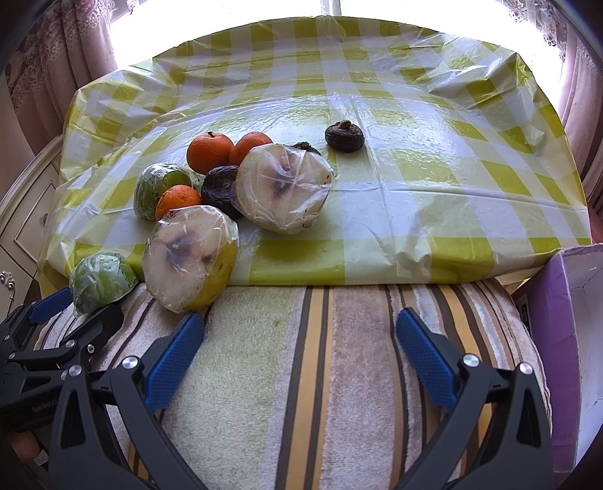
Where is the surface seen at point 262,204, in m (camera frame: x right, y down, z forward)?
(-0.023, -0.026, 0.137)

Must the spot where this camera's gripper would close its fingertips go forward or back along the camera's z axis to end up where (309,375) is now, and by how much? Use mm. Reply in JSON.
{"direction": "back", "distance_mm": 43}

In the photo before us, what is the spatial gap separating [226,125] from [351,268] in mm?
267

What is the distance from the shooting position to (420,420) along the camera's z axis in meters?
0.064

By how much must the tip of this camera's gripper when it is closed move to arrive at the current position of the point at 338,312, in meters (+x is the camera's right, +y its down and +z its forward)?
(0.018, -0.004, -0.015)

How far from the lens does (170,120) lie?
0.347 metres

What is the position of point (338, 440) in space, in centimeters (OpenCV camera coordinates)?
(1.4, 7.2, 6.3)

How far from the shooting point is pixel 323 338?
0.102 m

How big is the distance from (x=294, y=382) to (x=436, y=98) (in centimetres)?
48.1

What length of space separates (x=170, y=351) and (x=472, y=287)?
184mm

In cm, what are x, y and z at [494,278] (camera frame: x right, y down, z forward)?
(14.7, 2.3, 13.0)

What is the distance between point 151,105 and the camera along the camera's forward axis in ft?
1.249

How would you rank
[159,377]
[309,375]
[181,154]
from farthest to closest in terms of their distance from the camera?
[181,154], [309,375], [159,377]

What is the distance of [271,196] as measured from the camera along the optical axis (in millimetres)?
138

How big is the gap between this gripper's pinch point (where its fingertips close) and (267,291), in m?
0.023

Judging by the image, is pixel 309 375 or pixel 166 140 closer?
pixel 309 375

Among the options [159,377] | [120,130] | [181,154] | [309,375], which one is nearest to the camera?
[159,377]

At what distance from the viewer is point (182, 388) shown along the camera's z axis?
0.080 metres

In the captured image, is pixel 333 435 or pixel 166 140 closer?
pixel 333 435

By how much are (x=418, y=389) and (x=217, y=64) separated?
2.255 feet

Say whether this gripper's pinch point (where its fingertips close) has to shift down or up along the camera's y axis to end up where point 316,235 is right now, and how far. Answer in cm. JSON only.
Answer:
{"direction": "up", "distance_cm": 4.5}

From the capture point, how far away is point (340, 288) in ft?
0.429

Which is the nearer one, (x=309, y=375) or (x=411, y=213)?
(x=309, y=375)

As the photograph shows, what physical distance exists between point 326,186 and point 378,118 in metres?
0.187

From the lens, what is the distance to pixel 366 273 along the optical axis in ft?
0.430

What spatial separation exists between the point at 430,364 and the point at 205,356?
9.8 cm

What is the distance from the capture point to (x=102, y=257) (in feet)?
0.412
